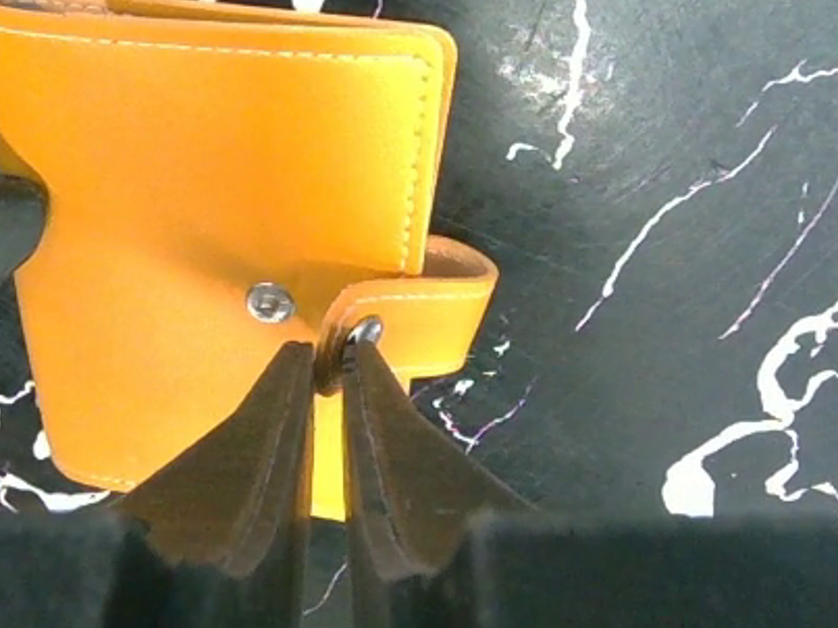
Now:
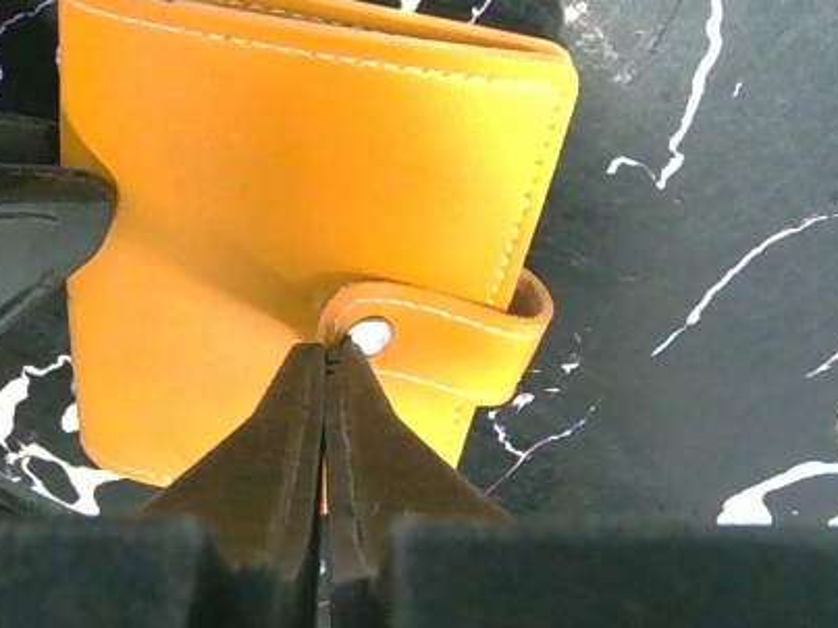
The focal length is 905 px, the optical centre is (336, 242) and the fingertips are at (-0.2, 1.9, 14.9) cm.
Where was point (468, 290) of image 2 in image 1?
[379, 261]
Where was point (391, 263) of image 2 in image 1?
[305, 242]
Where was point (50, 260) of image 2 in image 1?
out of view
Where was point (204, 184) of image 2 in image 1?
[125, 181]
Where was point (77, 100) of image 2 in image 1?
[3, 114]
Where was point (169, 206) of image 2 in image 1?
[97, 206]
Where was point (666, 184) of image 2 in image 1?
[562, 164]
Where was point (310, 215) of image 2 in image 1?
[226, 201]
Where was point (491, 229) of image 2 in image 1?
[388, 201]
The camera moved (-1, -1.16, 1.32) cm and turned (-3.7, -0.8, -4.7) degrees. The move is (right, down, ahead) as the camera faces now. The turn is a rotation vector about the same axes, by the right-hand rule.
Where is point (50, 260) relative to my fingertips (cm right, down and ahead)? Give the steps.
In image 1: out of view, so can't triangulate
Estimated depth: about 13.9 cm
Right of the camera = (x - centre x) * depth / focal length = (50 - 336) * 13.9 / 905 = -4.4 cm
Down from the camera = (y - centre y) * depth / focal length = (260 - 242) * 13.9 / 905 = 0.3 cm
Offset = (right, down, depth) - fingertips = (-4.4, 0.3, 13.9) - (-0.2, 1.9, 14.9) = (-4.2, -1.6, -1.0) cm
Between the fingers? maybe
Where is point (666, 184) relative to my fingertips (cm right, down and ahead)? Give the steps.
In image 1: (562, 164)
Lens distortion: small
Corrected for the turn = (562, 164) rotated by (3.7, 0.8, 4.7) degrees = (585, 124)
Disparity in x = 585 - 666 = -81 px
Pixels from centre = 585 - 336 = 249 px
Depth = (focal length * move right - pixels from centre * move ahead) / disparity = (905 * (-1) - 249 * 1.32) / (-81) = (-905 - 328.68) / (-81) = -1233.68 / (-81) = 15.2 cm
Right of the camera = (x - centre x) * depth / focal length = (666 - 336) * 15.2 / 905 = 5.5 cm
Down from the camera = (y - centre y) * depth / focal length = (184 - 242) * 15.2 / 905 = -1.0 cm
Offset = (right, down, depth) - fingertips = (5.5, -1.0, 15.2) - (-0.2, 1.9, 14.9) = (5.7, -2.9, 0.3) cm
Between the fingers? no
